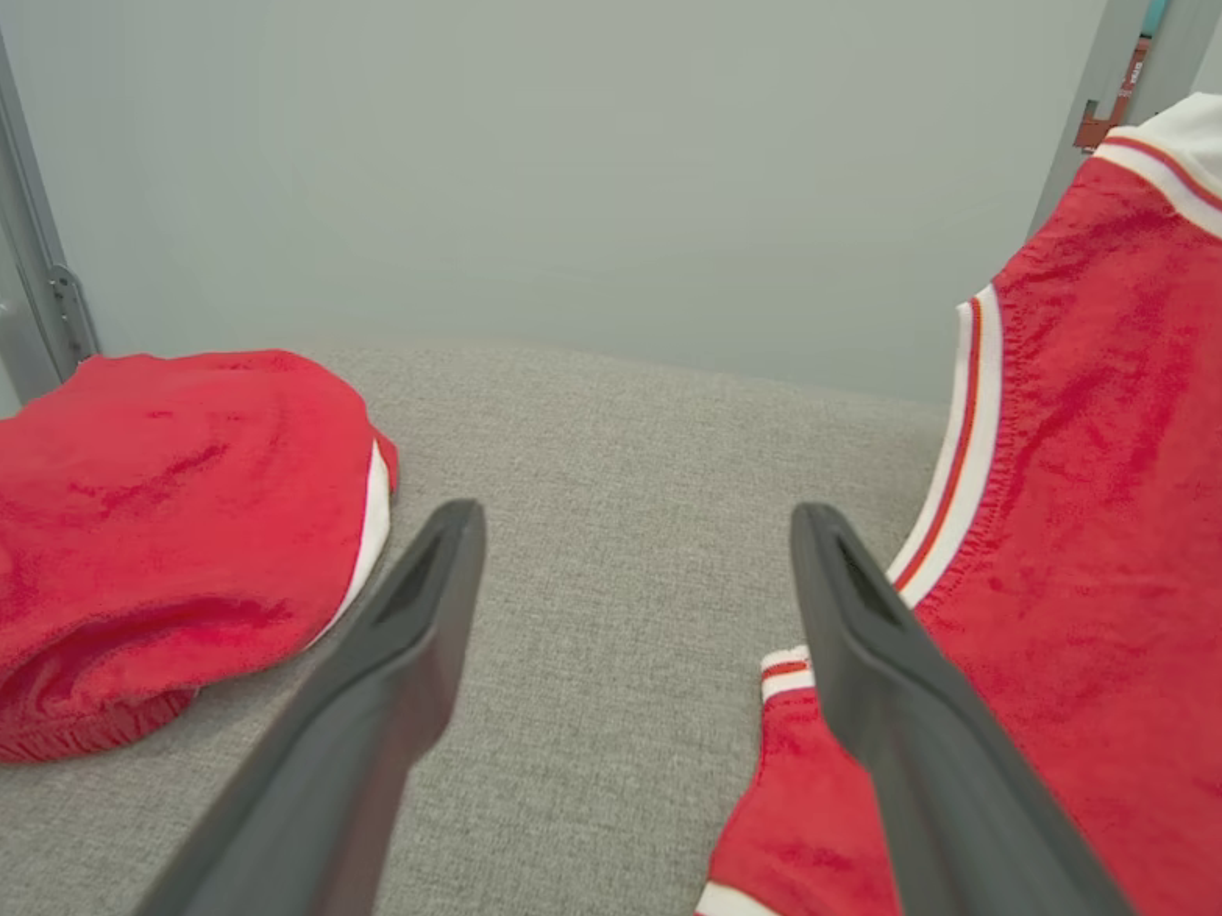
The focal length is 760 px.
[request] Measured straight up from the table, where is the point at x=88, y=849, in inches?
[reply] 0.0 inches
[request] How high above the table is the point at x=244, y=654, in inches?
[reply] 0.8 inches
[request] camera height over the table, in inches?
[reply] 7.2 inches
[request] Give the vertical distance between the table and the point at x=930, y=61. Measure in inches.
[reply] 4.5 inches
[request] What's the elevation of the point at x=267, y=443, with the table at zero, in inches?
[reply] 1.4 inches
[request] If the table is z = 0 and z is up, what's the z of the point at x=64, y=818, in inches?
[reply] 0.0 inches
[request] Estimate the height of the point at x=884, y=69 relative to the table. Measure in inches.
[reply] 4.2 inches
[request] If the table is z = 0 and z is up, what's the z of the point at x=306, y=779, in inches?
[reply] 4.8 inches
